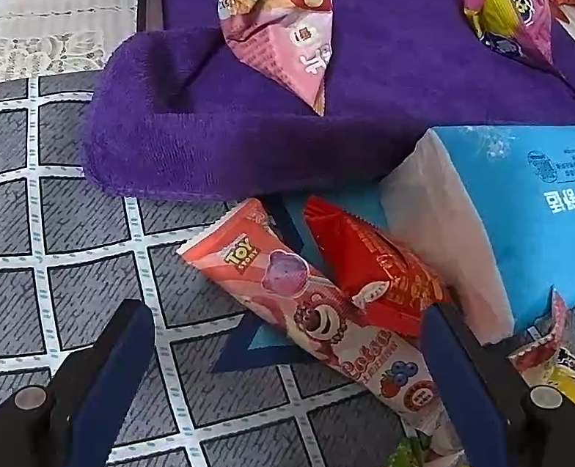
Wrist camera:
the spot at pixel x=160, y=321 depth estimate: 163mm.
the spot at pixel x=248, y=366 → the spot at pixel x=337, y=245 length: 57mm.
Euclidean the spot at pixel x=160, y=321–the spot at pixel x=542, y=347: 136mm.
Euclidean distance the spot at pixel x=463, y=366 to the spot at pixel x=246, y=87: 177mm.
